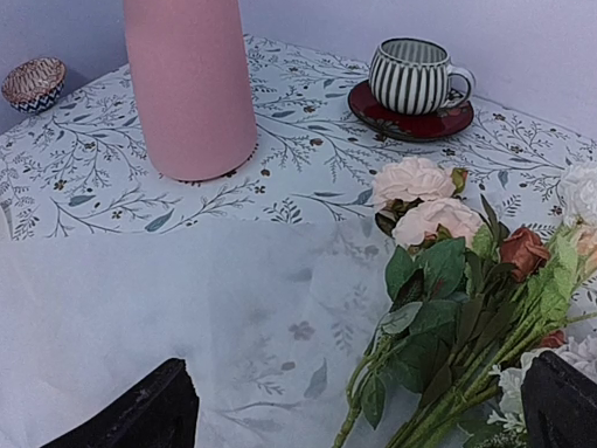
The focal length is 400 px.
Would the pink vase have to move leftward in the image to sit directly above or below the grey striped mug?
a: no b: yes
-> a
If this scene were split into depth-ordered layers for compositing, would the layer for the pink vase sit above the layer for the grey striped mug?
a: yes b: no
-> a
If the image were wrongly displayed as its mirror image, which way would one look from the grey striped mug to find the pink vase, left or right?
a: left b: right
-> b
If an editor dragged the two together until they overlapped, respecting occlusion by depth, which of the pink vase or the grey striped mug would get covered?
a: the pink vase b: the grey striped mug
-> b
